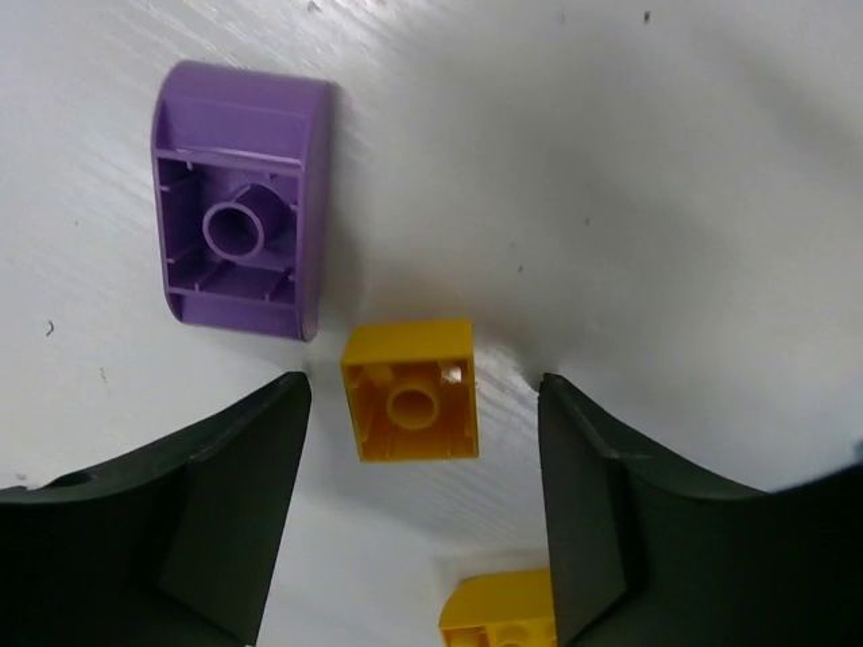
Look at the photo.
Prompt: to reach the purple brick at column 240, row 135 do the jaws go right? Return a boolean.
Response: false

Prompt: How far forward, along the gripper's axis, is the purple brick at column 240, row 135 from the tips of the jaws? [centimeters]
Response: Around 1.4 centimeters to go.

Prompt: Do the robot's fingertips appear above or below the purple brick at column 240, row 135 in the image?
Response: In the image, the robot's fingertips are below the purple brick at column 240, row 135.

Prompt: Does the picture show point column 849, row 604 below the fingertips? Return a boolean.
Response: True.

